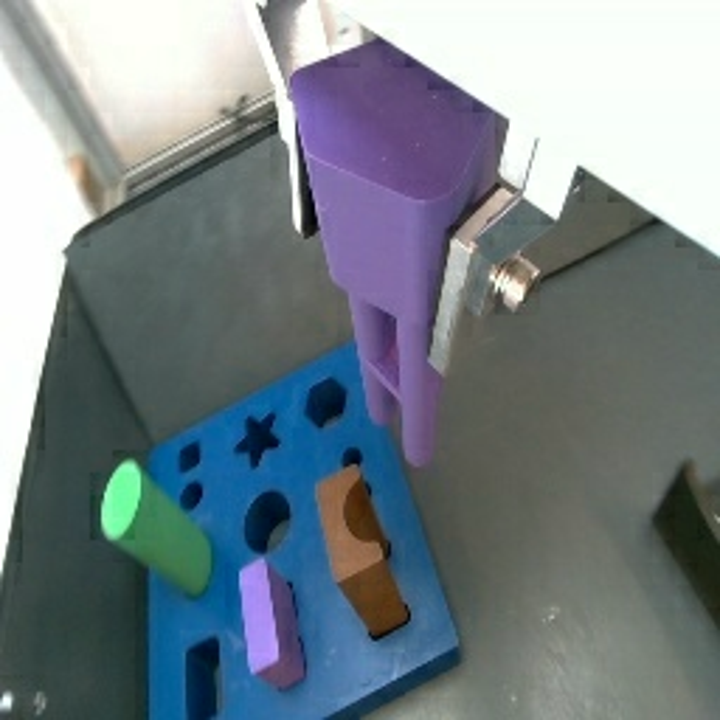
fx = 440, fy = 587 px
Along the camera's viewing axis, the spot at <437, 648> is 30.2 centimetres out.
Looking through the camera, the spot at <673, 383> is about 39.6 centimetres away.
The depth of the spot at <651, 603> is 32.6 centimetres.
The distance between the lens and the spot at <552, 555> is 35.7 centimetres.
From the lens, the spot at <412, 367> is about 16.5 centimetres away.
